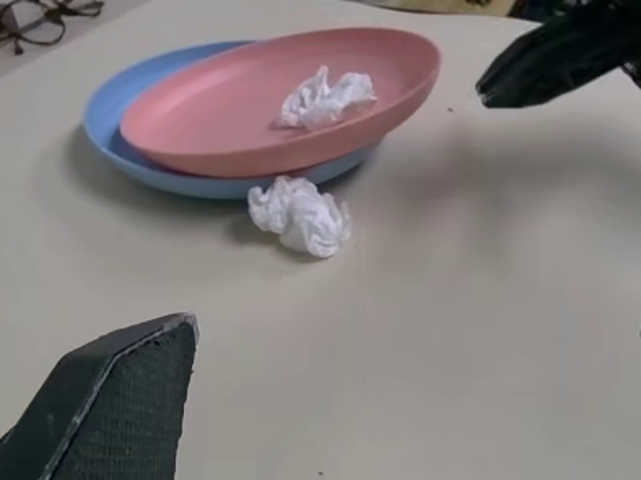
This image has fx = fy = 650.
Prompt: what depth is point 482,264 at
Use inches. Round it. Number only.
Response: 12

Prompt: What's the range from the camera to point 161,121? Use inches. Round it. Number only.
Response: 17

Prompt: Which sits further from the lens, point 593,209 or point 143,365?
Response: point 593,209

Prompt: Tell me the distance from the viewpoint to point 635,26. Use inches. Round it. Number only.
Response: 12

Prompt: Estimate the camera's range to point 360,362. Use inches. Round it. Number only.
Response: 10

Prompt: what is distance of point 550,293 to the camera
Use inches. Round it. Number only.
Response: 12

